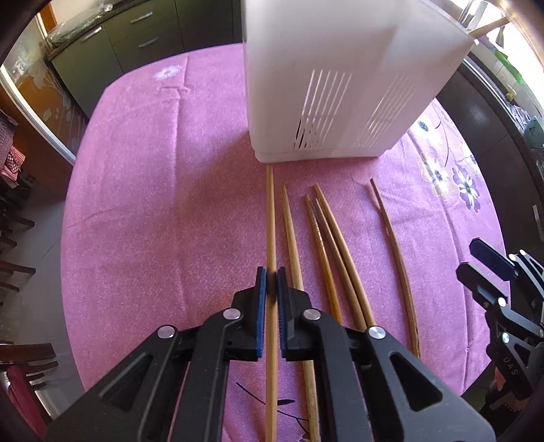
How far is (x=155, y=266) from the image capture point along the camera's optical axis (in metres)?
0.14

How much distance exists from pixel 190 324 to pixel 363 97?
195 mm

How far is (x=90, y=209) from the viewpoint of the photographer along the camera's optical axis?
0.503ft

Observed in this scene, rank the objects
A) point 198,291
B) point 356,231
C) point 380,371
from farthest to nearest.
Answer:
point 356,231 → point 198,291 → point 380,371

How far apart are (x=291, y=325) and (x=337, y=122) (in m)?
0.13

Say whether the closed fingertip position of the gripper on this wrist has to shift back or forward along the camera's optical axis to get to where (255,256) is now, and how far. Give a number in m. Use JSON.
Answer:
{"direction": "forward", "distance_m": 0.020}

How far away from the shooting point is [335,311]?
0.14m

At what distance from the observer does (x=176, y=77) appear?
21.6 centimetres

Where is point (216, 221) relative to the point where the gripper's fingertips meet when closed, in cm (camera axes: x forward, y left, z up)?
(2.7, 4.1, 3.6)

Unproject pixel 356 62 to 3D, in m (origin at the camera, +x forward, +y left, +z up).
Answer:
(0.078, -0.045, 0.083)

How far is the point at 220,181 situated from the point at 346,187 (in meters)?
0.11

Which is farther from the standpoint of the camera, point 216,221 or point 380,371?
point 216,221

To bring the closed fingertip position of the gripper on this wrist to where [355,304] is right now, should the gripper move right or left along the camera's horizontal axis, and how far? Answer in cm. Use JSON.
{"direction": "right", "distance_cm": 6.5}

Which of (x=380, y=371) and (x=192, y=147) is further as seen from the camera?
(x=192, y=147)

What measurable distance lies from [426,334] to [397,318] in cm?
4.6

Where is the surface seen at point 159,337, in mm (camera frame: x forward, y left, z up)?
(61, 41, -43)

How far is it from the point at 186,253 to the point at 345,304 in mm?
127

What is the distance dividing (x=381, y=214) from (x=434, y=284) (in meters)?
0.09

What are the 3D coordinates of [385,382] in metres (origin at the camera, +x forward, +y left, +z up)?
(0.043, -0.036, -0.049)

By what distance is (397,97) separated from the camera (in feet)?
0.34

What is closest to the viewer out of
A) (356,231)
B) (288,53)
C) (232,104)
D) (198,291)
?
(288,53)

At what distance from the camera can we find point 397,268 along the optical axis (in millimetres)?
152

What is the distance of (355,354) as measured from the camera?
6.5 centimetres

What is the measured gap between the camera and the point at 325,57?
0.08 meters

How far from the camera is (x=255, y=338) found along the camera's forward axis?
0.07 m

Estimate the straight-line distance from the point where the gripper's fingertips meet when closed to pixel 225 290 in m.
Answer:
0.04

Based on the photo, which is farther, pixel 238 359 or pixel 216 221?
pixel 216 221
